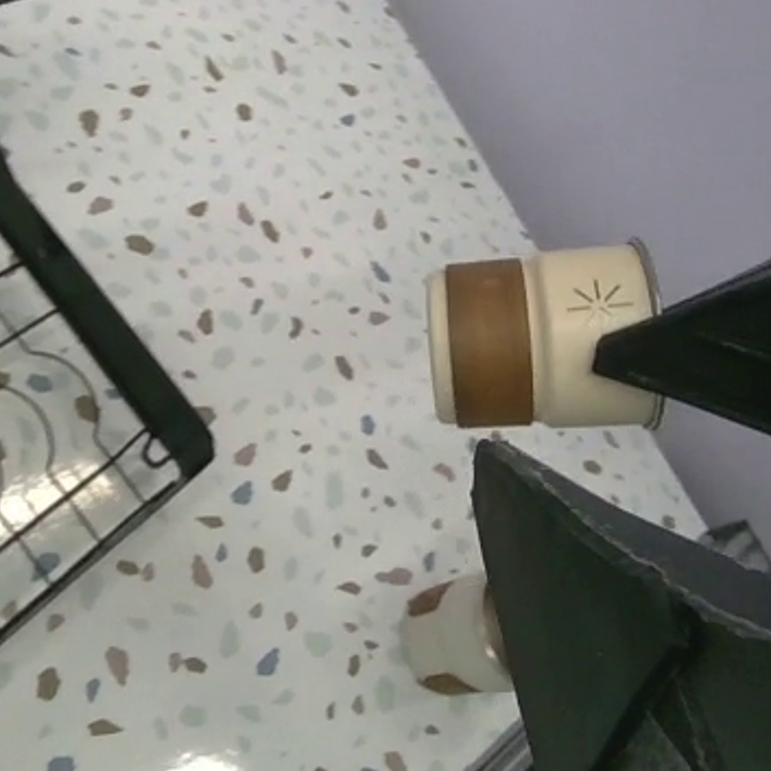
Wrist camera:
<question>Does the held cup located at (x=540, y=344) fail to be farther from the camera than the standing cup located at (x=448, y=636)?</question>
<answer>yes</answer>
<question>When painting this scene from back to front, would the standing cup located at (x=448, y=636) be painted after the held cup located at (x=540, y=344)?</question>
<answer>no</answer>
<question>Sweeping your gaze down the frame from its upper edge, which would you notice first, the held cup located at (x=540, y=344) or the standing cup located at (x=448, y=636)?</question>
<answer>the held cup</answer>
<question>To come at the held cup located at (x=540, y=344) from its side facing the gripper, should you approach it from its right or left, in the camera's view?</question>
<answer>left</answer>
